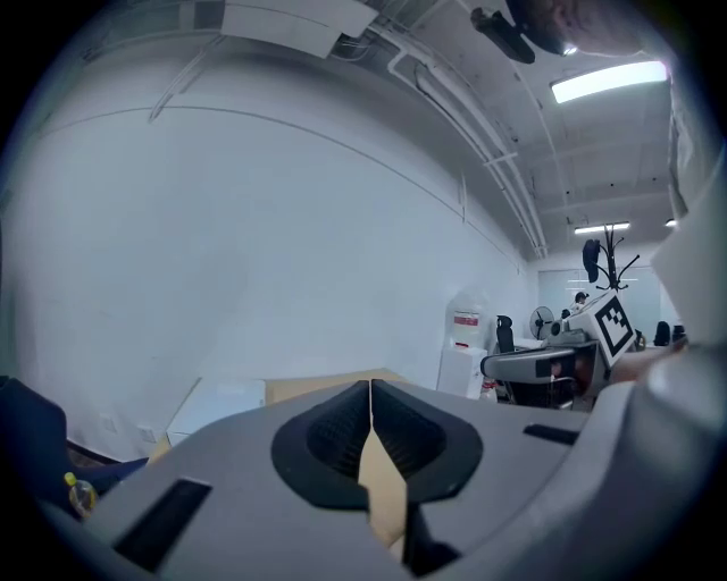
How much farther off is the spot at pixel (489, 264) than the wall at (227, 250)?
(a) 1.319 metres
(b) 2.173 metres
a

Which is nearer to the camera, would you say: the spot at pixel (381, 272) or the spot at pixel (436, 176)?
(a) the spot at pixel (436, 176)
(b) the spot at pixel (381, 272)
b

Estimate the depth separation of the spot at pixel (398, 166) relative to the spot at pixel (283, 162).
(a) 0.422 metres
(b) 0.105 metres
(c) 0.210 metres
a

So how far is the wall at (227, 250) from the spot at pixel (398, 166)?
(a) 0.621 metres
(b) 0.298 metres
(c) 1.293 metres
c

